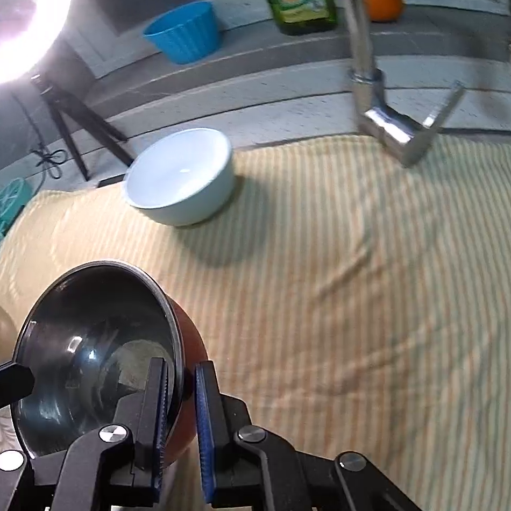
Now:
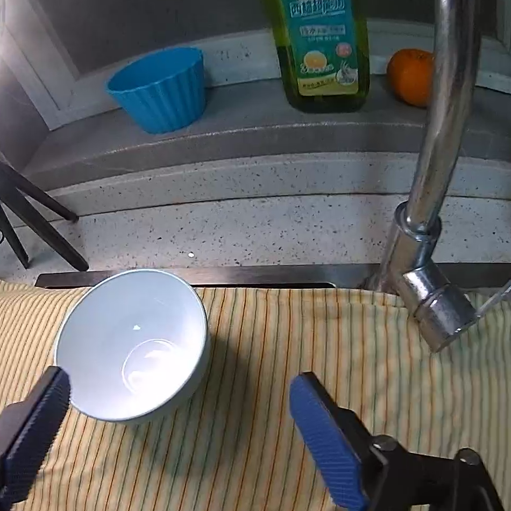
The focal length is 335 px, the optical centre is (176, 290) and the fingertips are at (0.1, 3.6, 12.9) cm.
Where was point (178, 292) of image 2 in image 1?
[210, 136]
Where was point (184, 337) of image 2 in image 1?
[214, 157]
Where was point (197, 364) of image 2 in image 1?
[222, 169]
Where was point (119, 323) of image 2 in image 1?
[170, 170]
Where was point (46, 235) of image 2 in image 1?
[109, 144]
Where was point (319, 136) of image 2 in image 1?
[305, 50]
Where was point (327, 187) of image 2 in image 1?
[320, 88]
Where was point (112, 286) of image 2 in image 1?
[164, 145]
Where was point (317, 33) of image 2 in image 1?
out of view
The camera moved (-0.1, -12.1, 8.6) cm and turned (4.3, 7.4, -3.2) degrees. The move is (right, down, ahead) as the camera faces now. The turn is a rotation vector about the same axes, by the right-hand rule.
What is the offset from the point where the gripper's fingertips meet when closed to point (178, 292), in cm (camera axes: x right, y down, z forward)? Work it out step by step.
Same point in image 1: (210, 136)
Lens distortion: too large to triangulate
Depth ≈ 21.1 cm
Right of the camera = (x − centre x) × depth ÷ focal length = (178 − 176) × 21.1 ÷ 335 = 0.1 cm
Down from the camera = (y − centre y) × depth ÷ focal length = (292 − 290) × 21.1 ÷ 335 = 0.1 cm
From the fingertips = (right, down, depth) − fingertips = (0.1, 0.1, 21.1) − (0.1, 3.6, 12.9) = (0.0, -3.5, 8.2) cm
If I closed now, would that point be between the fingertips? no
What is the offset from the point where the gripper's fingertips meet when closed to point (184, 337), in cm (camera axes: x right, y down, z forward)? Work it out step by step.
Same point in image 1: (214, 157)
Lens distortion: small
Corrected for the turn = (214, 157) rotated by (-4.3, -7.4, 3.2) degrees = (177, 187)
Disparity in y = 187 − 337 = -150 px
Pixels from centre = 187 − 290 = -103 px
Depth = (focal length × move down − pixels from centre × move ahead) ÷ disparity = (335 × (-12.1) − (-103) × 8.6) ÷ (-150) = (-4053.5 − (-885.8)) ÷ (-150) = -3167.7 ÷ (-150) = 21.1 cm
Right of the camera = (x − centre x) × depth ÷ focal length = (184 − 176) × 21.1 ÷ 335 = 0.5 cm
Down from the camera = (y − centre y) × depth ÷ focal length = (337 − 290) × 21.1 ÷ 335 = 3.0 cm
From the fingertips = (right, down, depth) − fingertips = (0.5, 3.0, 21.1) − (0.1, 3.6, 12.9) = (0.4, -0.6, 8.2) cm
If I closed now, would that point be between the fingertips? no
